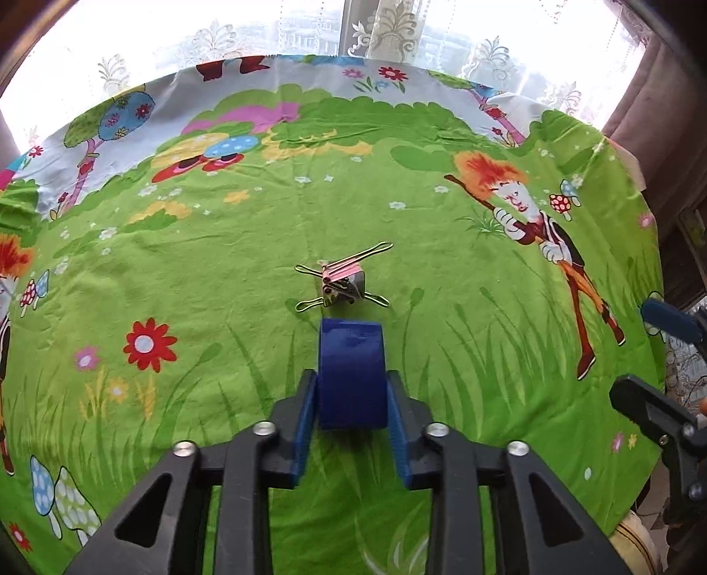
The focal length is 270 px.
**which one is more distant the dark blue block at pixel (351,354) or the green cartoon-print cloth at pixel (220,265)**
green cartoon-print cloth

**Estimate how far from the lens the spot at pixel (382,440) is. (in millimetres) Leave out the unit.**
119

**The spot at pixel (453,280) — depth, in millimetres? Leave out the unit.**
168

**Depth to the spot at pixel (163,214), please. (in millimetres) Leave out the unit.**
171

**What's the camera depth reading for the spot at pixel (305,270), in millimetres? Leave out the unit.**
159

